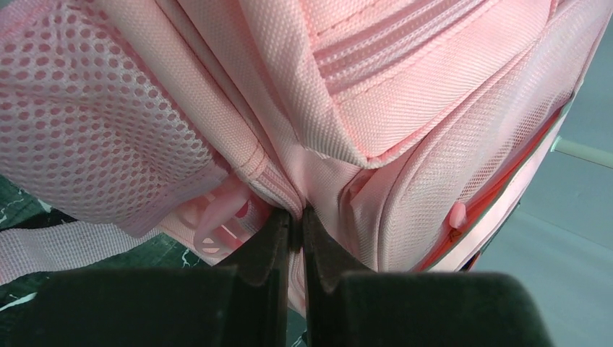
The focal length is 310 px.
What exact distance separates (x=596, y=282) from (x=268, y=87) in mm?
1038

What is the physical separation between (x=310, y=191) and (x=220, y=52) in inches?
2.67

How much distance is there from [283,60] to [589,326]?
3.279 feet

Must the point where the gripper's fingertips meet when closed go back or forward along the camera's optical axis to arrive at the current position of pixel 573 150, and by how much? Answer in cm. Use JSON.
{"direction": "forward", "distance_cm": 44.0}

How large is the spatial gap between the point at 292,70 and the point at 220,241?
0.278ft

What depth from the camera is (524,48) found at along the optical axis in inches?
6.68

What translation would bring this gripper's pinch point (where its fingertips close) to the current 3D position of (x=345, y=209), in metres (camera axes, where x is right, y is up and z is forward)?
(0.024, 0.002, 0.001)

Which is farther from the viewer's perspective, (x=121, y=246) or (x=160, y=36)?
(x=121, y=246)

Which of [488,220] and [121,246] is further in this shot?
[488,220]

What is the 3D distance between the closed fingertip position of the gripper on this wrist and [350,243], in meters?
0.033

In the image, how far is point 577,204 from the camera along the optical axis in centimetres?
74.2

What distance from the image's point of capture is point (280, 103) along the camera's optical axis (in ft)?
0.361

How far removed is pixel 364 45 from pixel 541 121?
0.185 metres

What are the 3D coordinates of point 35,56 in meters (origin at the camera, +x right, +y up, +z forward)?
(-0.071, 0.033, 0.083)

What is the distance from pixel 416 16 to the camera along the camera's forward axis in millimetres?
119

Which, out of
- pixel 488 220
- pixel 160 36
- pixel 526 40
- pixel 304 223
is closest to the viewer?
pixel 160 36

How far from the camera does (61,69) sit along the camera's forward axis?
0.087m

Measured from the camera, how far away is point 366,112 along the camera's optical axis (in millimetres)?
120

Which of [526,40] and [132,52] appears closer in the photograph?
[132,52]

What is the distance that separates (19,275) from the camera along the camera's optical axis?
5.58 inches

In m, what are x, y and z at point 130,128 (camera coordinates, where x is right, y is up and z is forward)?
(-0.056, 0.016, 0.103)

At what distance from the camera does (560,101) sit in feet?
0.736

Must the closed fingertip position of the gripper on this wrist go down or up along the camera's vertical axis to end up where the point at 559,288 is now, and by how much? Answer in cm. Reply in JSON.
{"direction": "down", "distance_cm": 26.8}

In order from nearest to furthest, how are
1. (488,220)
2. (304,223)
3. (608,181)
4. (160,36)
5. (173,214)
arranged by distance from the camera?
(160,36), (304,223), (173,214), (488,220), (608,181)

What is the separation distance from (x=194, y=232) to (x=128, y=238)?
0.171 ft

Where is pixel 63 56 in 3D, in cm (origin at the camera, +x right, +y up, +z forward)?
(-6.7, 3.4, 8.7)

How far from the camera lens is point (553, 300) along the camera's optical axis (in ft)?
2.538
